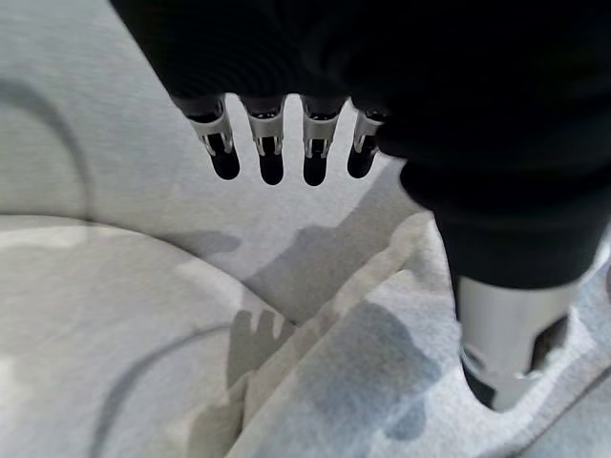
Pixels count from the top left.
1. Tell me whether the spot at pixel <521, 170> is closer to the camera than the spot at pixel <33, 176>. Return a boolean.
True
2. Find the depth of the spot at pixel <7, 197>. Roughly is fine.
About 8 inches.
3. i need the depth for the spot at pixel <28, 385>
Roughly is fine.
It's roughly 6 inches from the lens.
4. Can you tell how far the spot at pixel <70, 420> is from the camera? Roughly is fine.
It's 6 inches away.
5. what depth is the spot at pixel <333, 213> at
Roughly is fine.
Estimated at 10 inches.
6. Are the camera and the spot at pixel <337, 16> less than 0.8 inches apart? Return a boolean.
False
